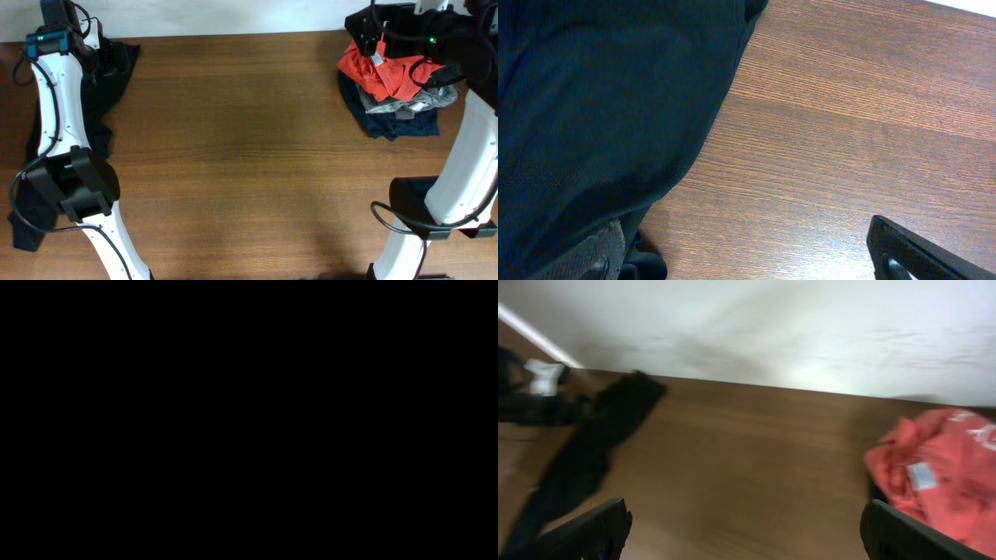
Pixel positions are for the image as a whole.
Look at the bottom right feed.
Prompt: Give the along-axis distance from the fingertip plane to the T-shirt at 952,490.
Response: Roughly 201 mm ahead of the tips.

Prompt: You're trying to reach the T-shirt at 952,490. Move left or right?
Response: Looks like right.

